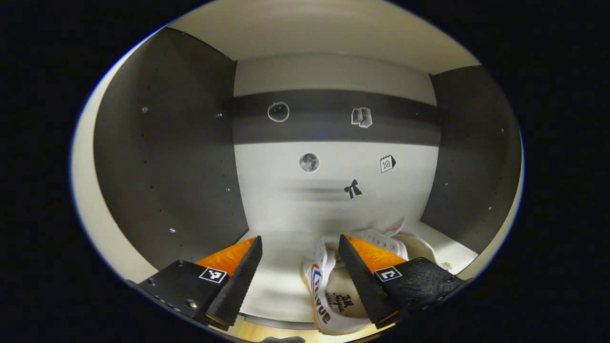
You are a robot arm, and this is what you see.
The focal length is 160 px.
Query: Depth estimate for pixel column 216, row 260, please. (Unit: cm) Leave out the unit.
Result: 8.3
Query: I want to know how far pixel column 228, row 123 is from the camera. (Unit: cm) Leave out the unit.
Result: 25.8
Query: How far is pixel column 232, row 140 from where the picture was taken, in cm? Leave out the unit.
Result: 28.0
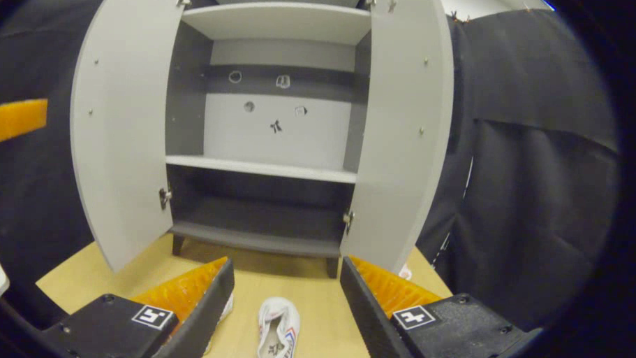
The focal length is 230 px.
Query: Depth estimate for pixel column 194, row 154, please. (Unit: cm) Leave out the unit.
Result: 63.9
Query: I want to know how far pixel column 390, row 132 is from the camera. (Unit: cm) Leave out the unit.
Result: 32.9
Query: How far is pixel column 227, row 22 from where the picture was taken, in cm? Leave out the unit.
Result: 43.5
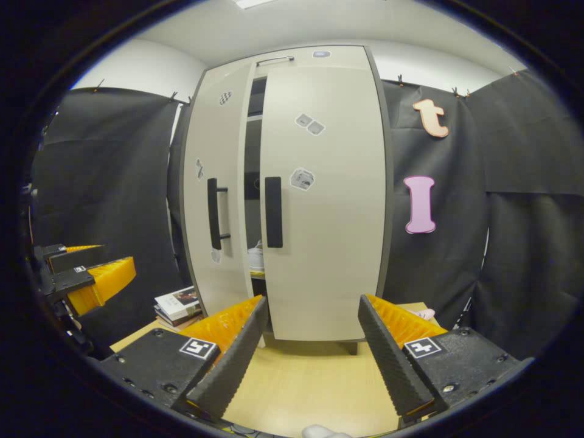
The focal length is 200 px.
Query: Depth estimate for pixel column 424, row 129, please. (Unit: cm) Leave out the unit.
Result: 73.6
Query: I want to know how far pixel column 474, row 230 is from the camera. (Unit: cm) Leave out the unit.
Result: 69.4
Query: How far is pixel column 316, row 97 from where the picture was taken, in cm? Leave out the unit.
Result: 34.1
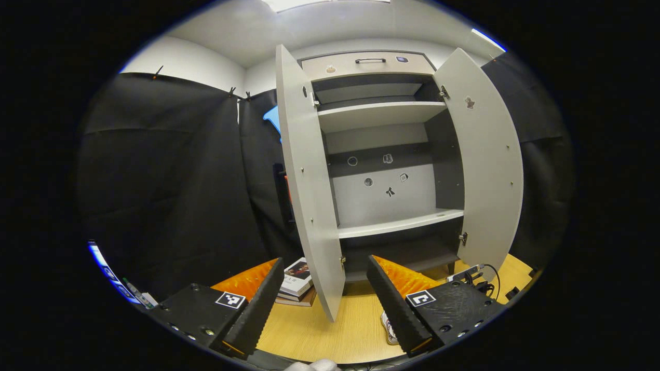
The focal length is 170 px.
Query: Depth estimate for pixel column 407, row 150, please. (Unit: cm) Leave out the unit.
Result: 63.5
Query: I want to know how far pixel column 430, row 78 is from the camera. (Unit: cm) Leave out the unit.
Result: 40.3
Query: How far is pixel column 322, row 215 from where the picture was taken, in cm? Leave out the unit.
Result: 32.5
